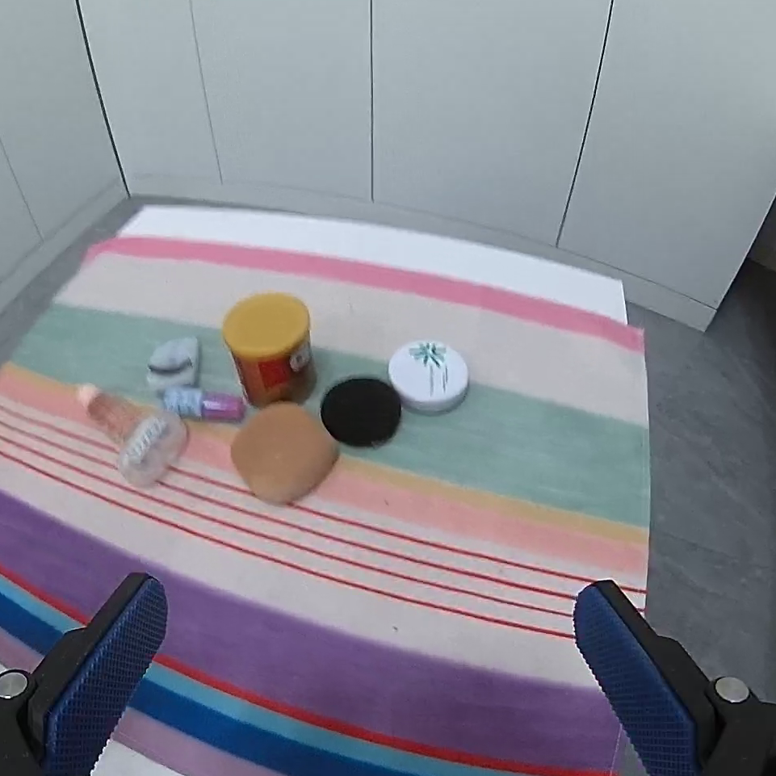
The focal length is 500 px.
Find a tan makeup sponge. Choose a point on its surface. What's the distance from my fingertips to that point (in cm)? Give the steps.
Where the fingertips would meet: pixel (371, 576), depth ≈ 12.9 cm
Tan makeup sponge: pixel (282, 452), depth ≈ 31.0 cm
Ahead = object depth − fingertip depth = 31.0 − 12.9 = 18.1 cm
Right of the fingertips ≈ -5.5 cm
Down from the fingertips ≈ -2.8 cm
Straight-line distance = √(ahead² + right² + down²) = √(18.1² + (-5.5)² + (-2.8)²) = 19.1 cm
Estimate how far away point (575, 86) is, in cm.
73.0
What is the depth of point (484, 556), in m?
0.286
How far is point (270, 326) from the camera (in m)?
0.306
